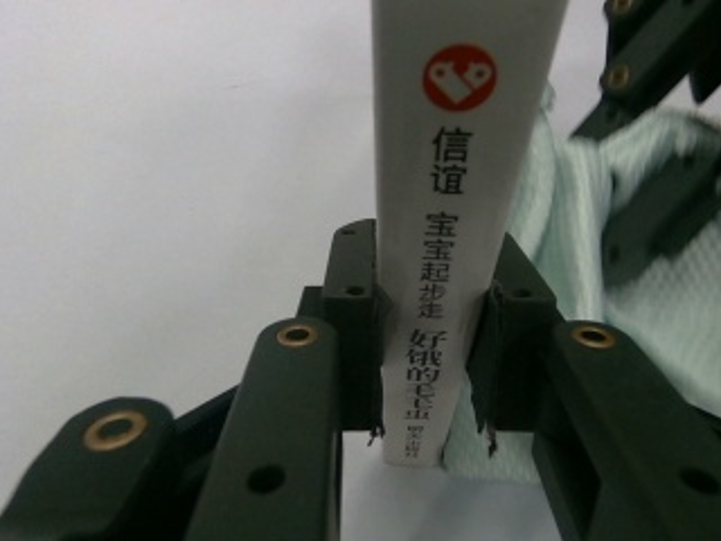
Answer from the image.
Work out whether pixel (131, 321) or pixel (460, 469) is the more distant one.
pixel (131, 321)
Camera distance of the slim book at (449, 226)?
0.070 meters
Is pixel (350, 445) further away from the camera than pixel (438, 298)? (Y/N)
Y
What's the distance from my viewpoint to pixel (517, 382)?
0.081 meters
what is distance of pixel (496, 161) to the camera
0.062 meters
How far away does pixel (206, 375) sit from the point where this was shot?
0.156 meters
how far away is pixel (350, 445) from pixel (438, 298)
0.079 meters
